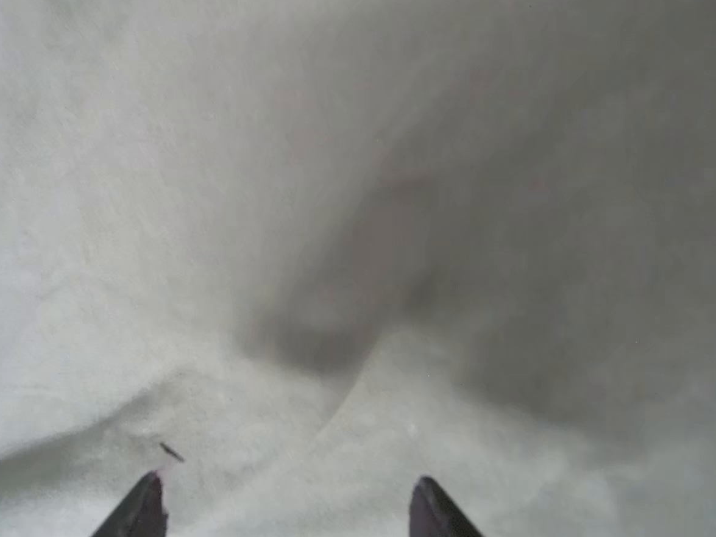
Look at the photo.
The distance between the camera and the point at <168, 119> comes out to 0.134 metres.
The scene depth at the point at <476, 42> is 0.120 metres.
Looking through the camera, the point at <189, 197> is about 0.137 metres away.
